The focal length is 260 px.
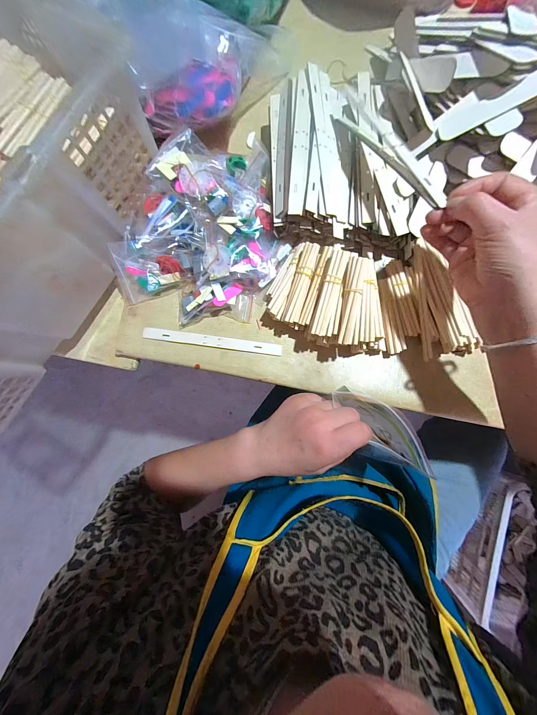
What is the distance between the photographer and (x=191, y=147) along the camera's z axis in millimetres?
321

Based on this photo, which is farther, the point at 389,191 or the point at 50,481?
the point at 50,481

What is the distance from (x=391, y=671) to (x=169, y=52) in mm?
628

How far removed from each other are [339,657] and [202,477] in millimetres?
204

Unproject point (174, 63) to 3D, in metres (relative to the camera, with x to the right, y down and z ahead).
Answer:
(-0.117, -0.367, 0.322)

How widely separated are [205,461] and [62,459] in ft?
3.80

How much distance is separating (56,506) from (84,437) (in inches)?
14.22

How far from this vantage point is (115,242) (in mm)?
346

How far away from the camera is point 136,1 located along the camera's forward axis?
0.32 m

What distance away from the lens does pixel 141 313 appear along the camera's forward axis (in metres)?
0.37

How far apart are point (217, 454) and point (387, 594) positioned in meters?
0.20

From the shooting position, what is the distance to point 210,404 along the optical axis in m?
1.10

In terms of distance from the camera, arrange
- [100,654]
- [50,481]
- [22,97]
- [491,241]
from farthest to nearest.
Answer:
[50,481]
[22,97]
[491,241]
[100,654]

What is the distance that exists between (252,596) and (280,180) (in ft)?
1.40

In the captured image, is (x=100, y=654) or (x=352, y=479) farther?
(x=352, y=479)

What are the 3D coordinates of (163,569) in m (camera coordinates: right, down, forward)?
(-0.087, 0.177, 0.215)

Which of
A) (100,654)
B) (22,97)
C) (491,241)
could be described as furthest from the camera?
(22,97)

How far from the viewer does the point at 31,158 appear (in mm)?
212

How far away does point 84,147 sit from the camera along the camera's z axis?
0.25 meters

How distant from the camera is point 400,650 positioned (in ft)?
0.56

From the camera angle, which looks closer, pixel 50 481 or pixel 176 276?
pixel 176 276

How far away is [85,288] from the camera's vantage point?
13.19 inches

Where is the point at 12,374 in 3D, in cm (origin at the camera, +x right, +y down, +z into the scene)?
(-31.3, 2.1, 31.7)
